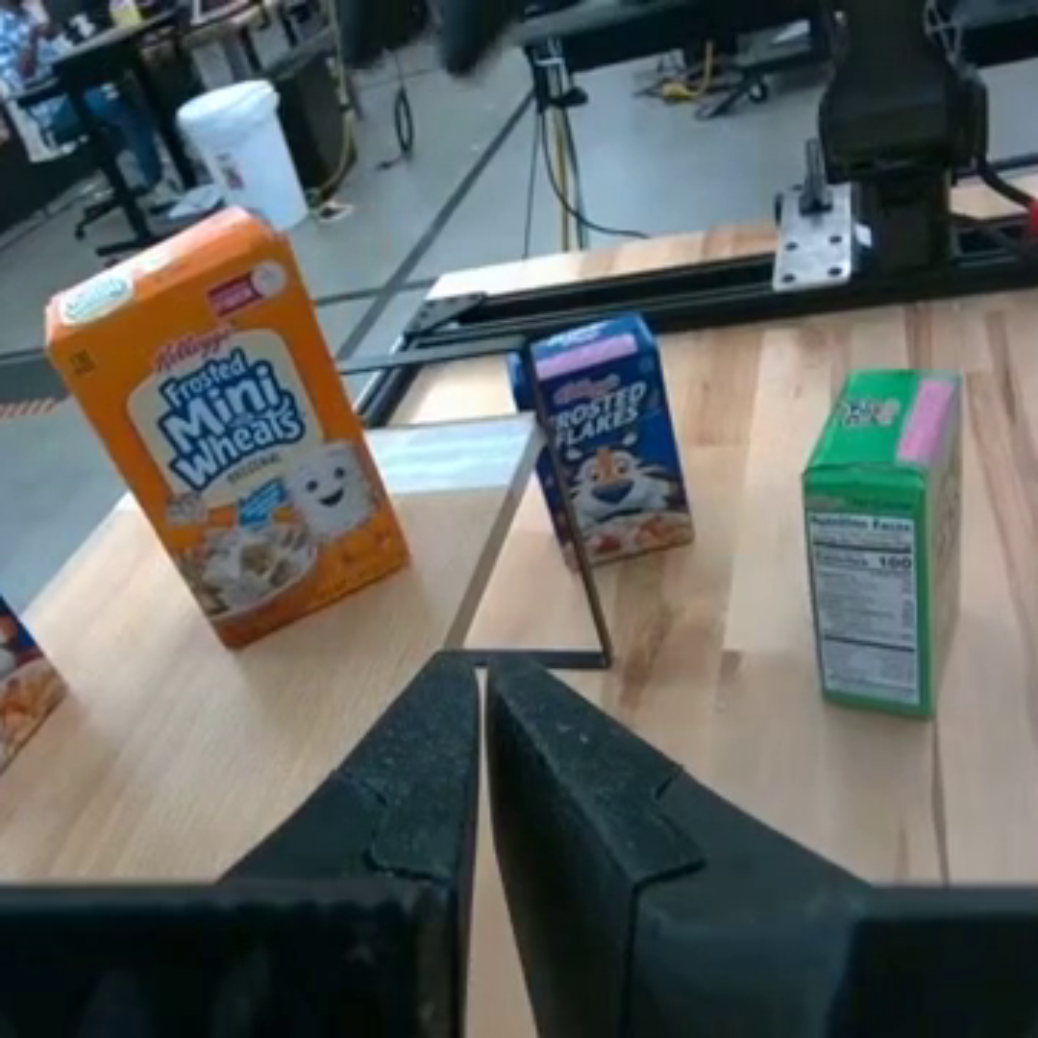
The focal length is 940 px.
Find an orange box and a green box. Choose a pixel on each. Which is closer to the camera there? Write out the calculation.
Orange box: pixel (191, 358), depth ~ 27.0 cm
Green box: pixel (883, 477), depth ~ 32.0 cm
Depths: 27.0 < 32.0
Closer: orange box
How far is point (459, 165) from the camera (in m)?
4.063
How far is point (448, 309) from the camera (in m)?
0.807
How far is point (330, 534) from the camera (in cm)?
30.8
